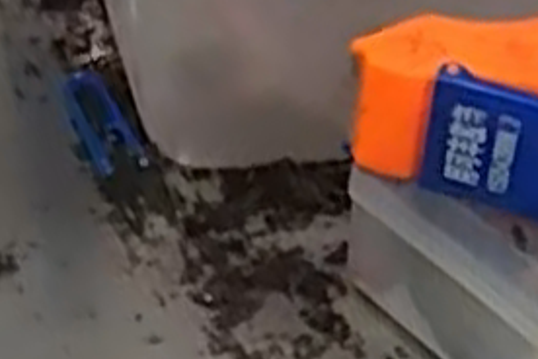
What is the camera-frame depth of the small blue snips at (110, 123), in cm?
69.6
